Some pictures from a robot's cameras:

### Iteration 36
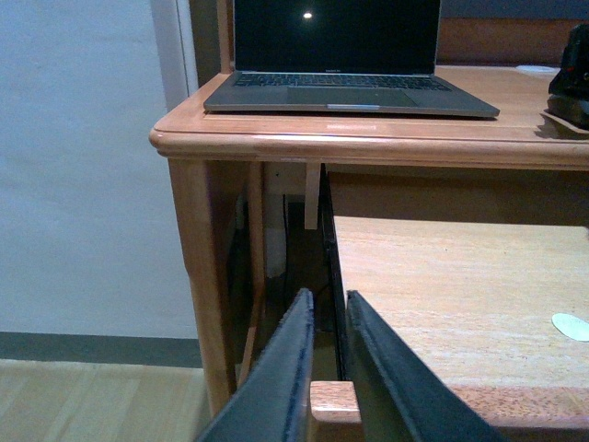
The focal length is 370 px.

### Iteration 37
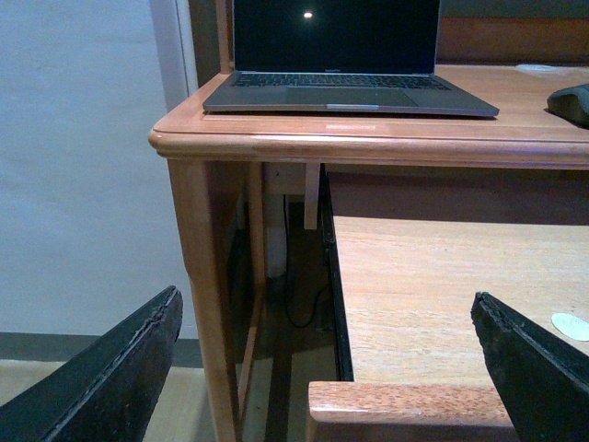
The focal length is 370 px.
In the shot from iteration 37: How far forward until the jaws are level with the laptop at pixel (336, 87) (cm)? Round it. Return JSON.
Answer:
{"estimate_cm": 39}
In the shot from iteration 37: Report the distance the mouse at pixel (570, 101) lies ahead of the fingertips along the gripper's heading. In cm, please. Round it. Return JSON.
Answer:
{"estimate_cm": 30}
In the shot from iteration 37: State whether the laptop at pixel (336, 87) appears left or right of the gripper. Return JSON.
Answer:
{"estimate": "right"}
